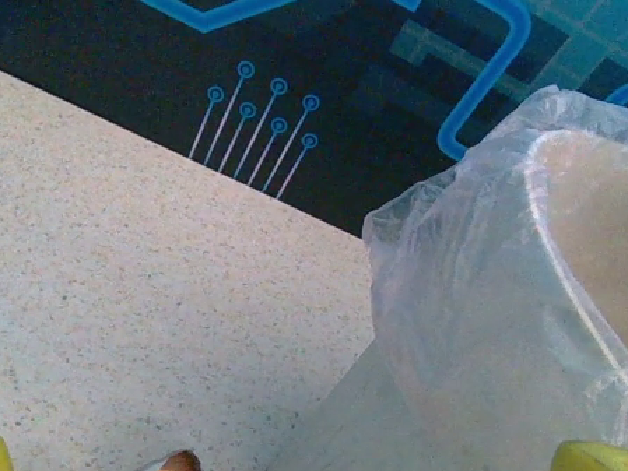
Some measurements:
How much distance separates the camera from the surface at (83, 290) (cm)? Answer: 43.0 cm.
Which of the surface at (277, 224) and the surface at (133, 424) is at the front, depth-wise? Answer: The surface at (133, 424).
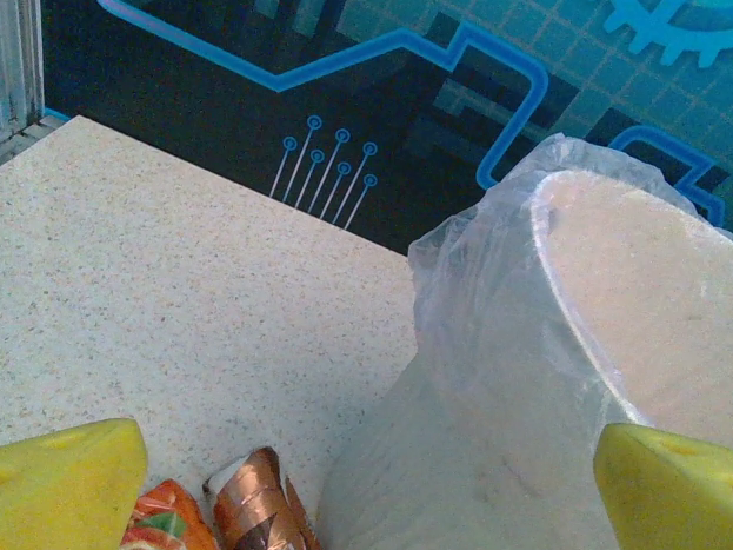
How much distance separates the camera from the surface at (41, 236) (cm)? Answer: 43.0 cm.
Which of the surface at (241, 44) and the surface at (106, 307) is at the front, depth-wise? Answer: The surface at (106, 307).
